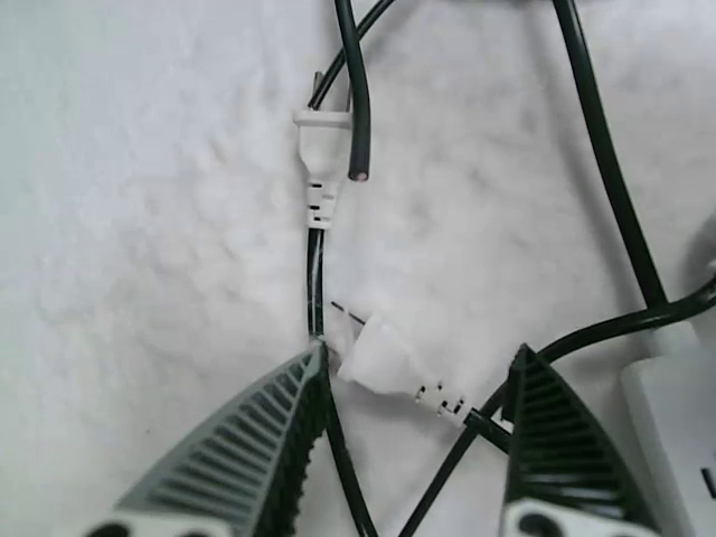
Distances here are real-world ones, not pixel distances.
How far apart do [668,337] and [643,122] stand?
0.060 meters

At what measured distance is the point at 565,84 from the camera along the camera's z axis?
15.0 centimetres

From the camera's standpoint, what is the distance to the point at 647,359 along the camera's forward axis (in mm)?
132

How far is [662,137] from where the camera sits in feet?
0.461

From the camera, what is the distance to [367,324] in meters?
0.152

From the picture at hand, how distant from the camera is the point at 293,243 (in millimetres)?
171

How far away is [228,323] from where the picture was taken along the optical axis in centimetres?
17.5

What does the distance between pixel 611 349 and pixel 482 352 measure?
3.4 centimetres

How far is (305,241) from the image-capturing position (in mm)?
170

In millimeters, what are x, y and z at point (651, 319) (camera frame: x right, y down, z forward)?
(75, 13, 129)

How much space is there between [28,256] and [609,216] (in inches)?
8.41

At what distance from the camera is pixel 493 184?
0.153 meters

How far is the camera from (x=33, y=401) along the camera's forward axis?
0.197 metres

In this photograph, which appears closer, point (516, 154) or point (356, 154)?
point (356, 154)

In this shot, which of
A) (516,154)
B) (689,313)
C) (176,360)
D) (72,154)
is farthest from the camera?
(72,154)

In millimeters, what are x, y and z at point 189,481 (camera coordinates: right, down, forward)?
(-28, 35, 84)

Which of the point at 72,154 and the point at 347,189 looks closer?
the point at 347,189

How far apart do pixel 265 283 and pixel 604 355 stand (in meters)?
0.106

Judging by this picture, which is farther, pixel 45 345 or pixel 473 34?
pixel 45 345

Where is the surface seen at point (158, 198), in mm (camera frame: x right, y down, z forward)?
(-75, -27, 189)

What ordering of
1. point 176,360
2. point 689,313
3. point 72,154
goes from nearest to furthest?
point 689,313
point 176,360
point 72,154

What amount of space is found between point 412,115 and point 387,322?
0.220ft

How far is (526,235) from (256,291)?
8.9 cm
